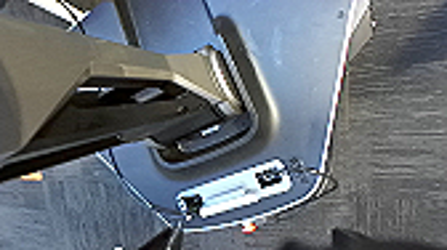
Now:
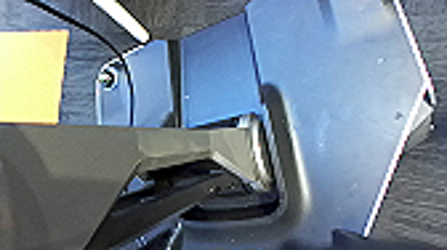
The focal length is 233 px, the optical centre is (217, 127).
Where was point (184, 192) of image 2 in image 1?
[150, 104]
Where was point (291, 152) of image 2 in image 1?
[253, 76]
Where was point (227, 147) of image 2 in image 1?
[187, 70]
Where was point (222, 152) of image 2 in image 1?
[182, 73]
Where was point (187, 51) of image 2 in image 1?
[137, 8]
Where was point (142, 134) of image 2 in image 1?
[91, 42]
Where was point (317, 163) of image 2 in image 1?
[279, 78]
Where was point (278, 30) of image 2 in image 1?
out of view
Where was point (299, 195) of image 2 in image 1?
[267, 110]
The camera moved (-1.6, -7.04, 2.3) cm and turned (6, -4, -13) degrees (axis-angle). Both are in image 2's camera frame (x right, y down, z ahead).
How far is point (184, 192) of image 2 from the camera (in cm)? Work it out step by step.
In image 1: (150, 104)
Lens distortion: small
Corrected for the turn = (150, 104) rotated by (-6, 4, 13) degrees = (172, 116)
Disparity in y = 116 - 192 = -76 px
Pixels from centre = 116 - 127 = -11 px
Depth = (focal length * move down - pixels from centre * move ahead) / disparity = (233 * (-7.04) - (-11) * 2.3) / (-76) = (-1640.32 - (-25.3)) / (-76) = -1615.02 / (-76) = 21.3 cm
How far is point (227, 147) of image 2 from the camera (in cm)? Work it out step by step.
In image 1: (187, 70)
Lens distortion: small
Corrected for the turn = (187, 70) rotated by (-6, 4, 13) degrees = (214, 92)
Disparity in y = 92 - 147 = -55 px
Pixels from centre = 92 - 127 = -35 px
Depth = (focal length * move down - pixels from centre * move ahead) / disparity = (233 * (-7.04) - (-35) * 2.3) / (-55) = (-1640.32 - (-80.5)) / (-55) = -1559.82 / (-55) = 28.4 cm
